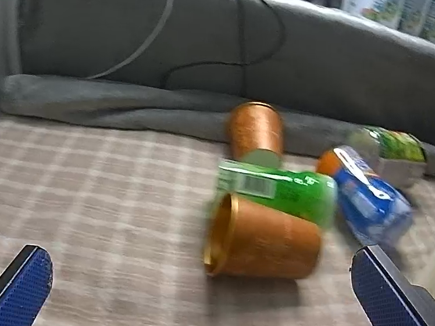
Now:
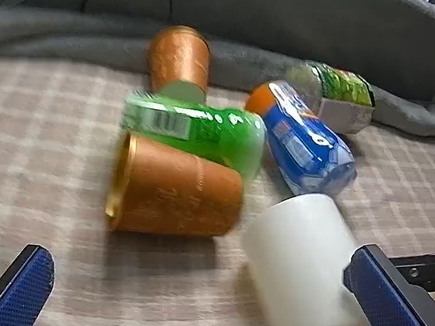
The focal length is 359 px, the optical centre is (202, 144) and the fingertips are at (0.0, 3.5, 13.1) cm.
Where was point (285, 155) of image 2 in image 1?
[352, 209]
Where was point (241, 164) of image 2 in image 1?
[318, 218]
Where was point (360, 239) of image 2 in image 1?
[419, 279]
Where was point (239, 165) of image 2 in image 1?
[316, 219]
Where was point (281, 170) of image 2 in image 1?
[348, 223]
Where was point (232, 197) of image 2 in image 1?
[313, 245]
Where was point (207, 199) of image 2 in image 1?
[294, 246]
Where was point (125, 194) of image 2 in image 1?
[230, 243]
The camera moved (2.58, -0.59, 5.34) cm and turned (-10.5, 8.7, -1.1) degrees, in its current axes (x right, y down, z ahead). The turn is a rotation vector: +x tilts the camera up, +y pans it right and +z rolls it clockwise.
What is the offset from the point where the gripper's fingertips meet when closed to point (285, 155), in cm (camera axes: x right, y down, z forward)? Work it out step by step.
In image 1: (352, 209)
Lens distortion: too large to triangulate
Depth by eye ≈ 31.9 cm
Right of the camera = (x − centre x) × depth / focal length = (285 − 202) × 31.9 / 359 = 7.4 cm
Down from the camera = (y − centre y) × depth / focal length = (155 − 144) × 31.9 / 359 = 1.0 cm
Offset = (right, down, depth) − fingertips = (7.4, 1.0, 31.9) − (0.0, 3.5, 13.1) = (7.4, -2.5, 18.8) cm
Would the fingertips close on that exact spot? no
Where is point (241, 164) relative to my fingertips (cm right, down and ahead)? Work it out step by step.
In image 1: (318, 218)
Lens distortion: too large to triangulate
Depth by eye ≈ 27.9 cm
Right of the camera = (x − centre x) × depth / focal length = (241 − 202) × 27.9 / 359 = 3.0 cm
Down from the camera = (y − centre y) × depth / focal length = (164 − 144) × 27.9 / 359 = 1.6 cm
Offset = (right, down, depth) − fingertips = (3.0, 1.6, 27.9) − (0.0, 3.5, 13.1) = (3.0, -1.9, 14.8) cm
Would the fingertips close on that exact spot? no
